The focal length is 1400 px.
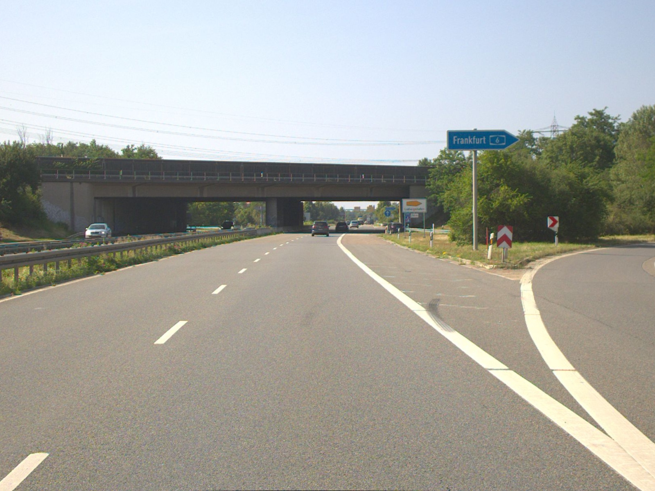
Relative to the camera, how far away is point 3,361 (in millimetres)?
14924

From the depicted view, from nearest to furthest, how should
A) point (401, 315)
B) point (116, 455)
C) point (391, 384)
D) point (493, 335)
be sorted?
point (116, 455)
point (391, 384)
point (493, 335)
point (401, 315)

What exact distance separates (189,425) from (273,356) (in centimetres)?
504

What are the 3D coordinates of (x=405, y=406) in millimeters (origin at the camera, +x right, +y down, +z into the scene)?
(640, 1313, 11531)

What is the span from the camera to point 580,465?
886cm

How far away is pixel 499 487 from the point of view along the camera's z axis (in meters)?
8.15

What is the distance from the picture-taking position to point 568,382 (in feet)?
43.5

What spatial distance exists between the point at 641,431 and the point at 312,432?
2.42 metres

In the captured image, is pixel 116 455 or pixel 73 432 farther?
pixel 73 432

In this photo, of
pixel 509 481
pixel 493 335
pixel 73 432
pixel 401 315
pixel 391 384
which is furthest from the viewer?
pixel 401 315

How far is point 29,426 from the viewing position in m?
10.2

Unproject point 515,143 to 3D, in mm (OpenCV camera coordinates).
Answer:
(8890, -4821, 66536)

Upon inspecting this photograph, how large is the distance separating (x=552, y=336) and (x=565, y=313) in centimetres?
492

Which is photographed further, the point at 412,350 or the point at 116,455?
the point at 412,350

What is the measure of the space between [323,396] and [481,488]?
13.6ft

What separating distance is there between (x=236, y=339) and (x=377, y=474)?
9229mm

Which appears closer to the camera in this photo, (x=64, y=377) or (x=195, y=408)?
(x=195, y=408)

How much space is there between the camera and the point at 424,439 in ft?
32.2

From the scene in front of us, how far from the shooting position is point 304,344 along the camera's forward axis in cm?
1699

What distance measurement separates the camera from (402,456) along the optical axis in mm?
9186

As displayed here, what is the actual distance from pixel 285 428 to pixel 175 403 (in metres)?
1.51

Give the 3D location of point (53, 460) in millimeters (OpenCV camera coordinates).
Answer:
(-1722, 1344, 8805)

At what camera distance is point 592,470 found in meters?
8.72
